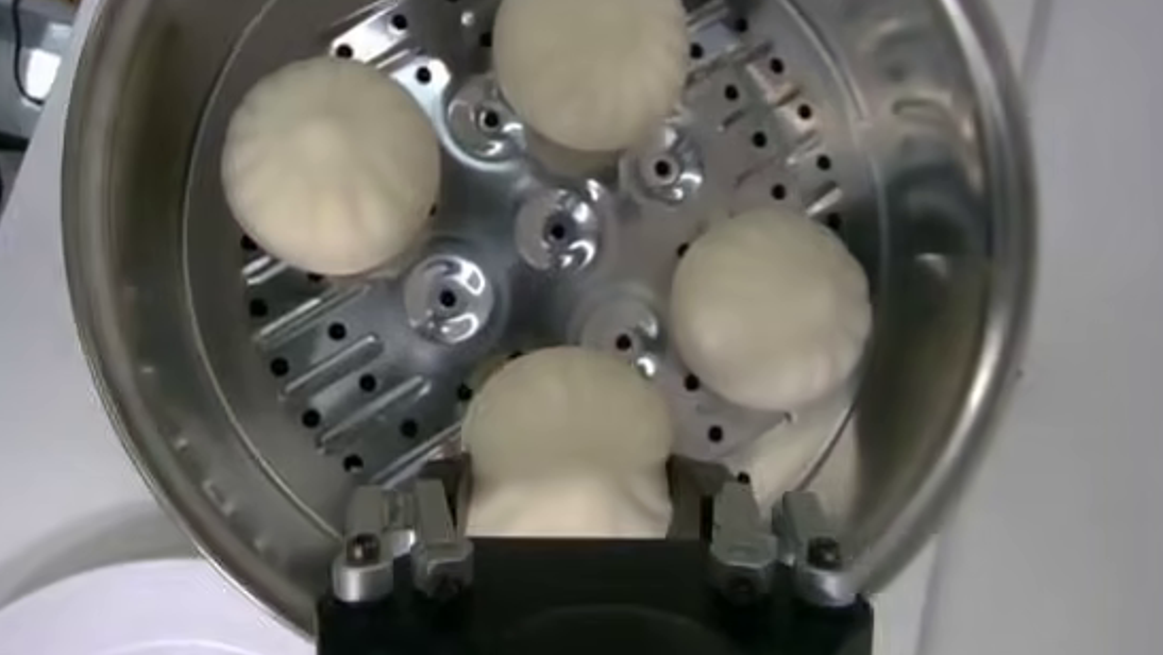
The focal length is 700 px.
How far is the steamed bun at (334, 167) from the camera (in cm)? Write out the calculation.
Physical size ≈ 7.3 cm
Endpoints: (233, 117), (427, 214)
Apparent size = √((427 - 233)² + (214 - 117)²) = 217 px
Distance from the camera = focal length × physical size / apparent size = 700 × 7.3 / 217 = 23.5 cm
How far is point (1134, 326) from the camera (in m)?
0.469
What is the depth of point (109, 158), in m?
0.199
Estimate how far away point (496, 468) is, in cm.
22.5
